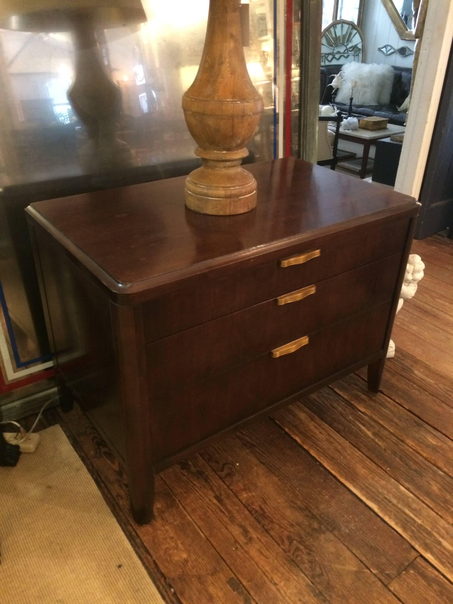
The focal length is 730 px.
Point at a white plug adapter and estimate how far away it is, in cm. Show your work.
Pixel: (25, 443)
Edges: (3, 435), (37, 445)
Span in pixels = √((37 − 3)² + (445 − 435)²) = 35 px
Real span ≈ 9.8 cm
Depth = focal length × real span ÷ span in pixels = 730 × 9.8 ÷ 35 = 204.4 cm
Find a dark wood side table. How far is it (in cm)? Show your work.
Pixel: (214, 305)
Edges: (54, 354), (411, 239)
Span in pixels = √((411 − 54)² + (354 − 239)²) = 375 px
Real span ≈ 86.7 cm
Depth = focal length × real span ÷ span in pixels = 730 × 86.7 ÷ 375 = 168.8 cm
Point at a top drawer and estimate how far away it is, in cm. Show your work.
Pixel: (267, 281)
Edges: (144, 324), (407, 228)
Span in pixels = √((407 − 144)² + (324 − 228)²) = 280 px
Real span ≈ 62.5 cm
Depth = focal length × real span ÷ span in pixels = 730 × 62.5 ÷ 280 = 162.9 cm
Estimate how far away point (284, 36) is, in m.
2.128
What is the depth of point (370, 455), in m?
1.992
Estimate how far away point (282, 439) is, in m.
2.033
